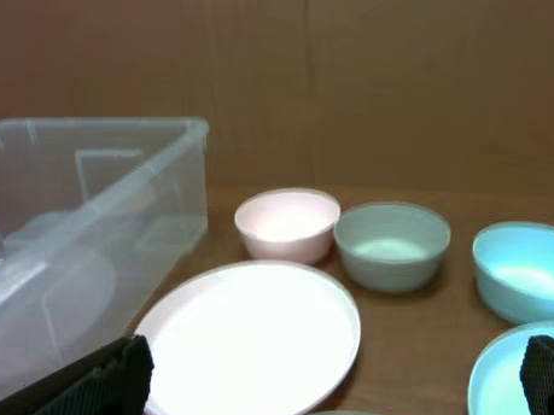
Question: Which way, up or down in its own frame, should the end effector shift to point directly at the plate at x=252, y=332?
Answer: Down.

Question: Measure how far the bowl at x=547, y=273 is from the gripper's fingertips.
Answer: About 37.5 centimeters.

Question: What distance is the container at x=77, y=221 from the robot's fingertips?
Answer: About 25.3 centimeters.

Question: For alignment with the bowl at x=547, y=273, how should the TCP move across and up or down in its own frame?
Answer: Right 21.9 centimeters / down 14.7 centimeters.

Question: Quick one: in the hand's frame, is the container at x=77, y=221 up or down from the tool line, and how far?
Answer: Down 4.6 centimeters.

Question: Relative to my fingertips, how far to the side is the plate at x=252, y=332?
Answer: Left 7.0 centimeters.

